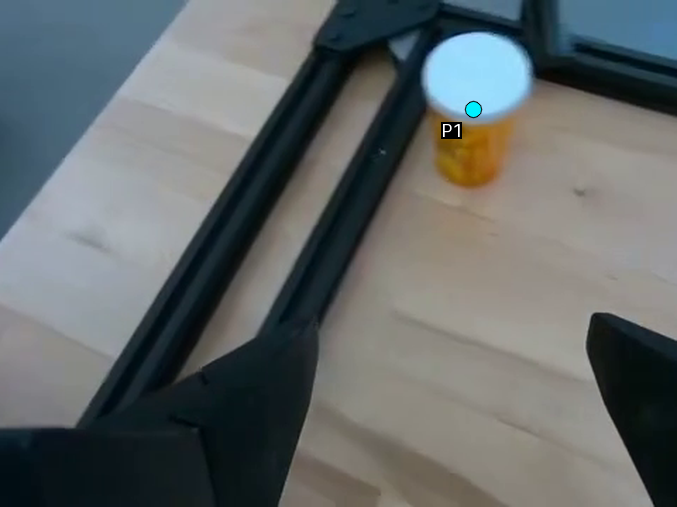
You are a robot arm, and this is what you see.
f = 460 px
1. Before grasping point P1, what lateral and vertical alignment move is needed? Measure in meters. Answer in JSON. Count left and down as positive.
{"left_m": -0.017, "down_m": -0.049}
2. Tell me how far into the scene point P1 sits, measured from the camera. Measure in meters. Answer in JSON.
{"value_m": 0.194}
